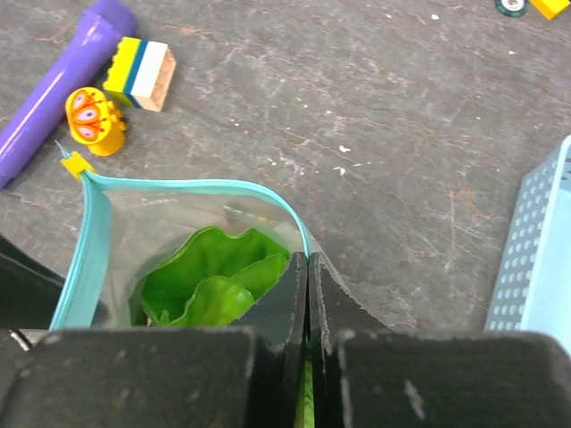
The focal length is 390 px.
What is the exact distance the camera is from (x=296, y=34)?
44.5cm

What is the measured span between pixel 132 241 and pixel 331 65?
12.99 inches

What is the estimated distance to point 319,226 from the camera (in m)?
0.391

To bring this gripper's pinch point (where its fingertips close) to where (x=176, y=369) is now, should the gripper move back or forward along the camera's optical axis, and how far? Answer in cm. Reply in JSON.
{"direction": "back", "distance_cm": 11.6}

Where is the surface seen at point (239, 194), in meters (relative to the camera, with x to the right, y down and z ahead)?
(-0.019, -0.008, 0.169)

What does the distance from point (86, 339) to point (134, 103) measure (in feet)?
1.413

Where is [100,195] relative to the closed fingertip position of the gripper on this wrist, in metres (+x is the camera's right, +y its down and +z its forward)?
(-0.087, -0.025, 0.019)

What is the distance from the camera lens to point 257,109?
42.5 cm

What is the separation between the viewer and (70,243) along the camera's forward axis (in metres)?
0.400

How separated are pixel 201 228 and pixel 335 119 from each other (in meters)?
0.261

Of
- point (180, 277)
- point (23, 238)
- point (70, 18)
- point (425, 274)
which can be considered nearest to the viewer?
point (180, 277)

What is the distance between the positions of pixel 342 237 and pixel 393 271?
6.1cm

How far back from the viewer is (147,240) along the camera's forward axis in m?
0.193

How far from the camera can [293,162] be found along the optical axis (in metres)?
0.408

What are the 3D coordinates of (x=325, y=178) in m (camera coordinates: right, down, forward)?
(0.042, -0.037, 0.402)

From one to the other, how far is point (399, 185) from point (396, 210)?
0.028 metres

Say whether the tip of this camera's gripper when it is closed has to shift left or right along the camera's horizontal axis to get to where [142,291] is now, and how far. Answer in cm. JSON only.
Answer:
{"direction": "left", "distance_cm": 8.0}

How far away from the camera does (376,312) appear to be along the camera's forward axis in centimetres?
36.8

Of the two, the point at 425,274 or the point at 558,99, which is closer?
the point at 425,274

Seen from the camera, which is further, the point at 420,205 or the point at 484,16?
the point at 484,16

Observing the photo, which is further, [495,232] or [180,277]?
[495,232]

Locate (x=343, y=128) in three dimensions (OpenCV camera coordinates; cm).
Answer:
(6.3, -9.2, 41.5)

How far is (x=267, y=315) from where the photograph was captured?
8.5 cm

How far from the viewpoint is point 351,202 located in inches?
15.56

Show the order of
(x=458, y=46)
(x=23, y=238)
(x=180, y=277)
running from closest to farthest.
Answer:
(x=180, y=277) < (x=23, y=238) < (x=458, y=46)

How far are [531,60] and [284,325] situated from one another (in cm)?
49.1

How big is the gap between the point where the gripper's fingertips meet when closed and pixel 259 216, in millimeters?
43
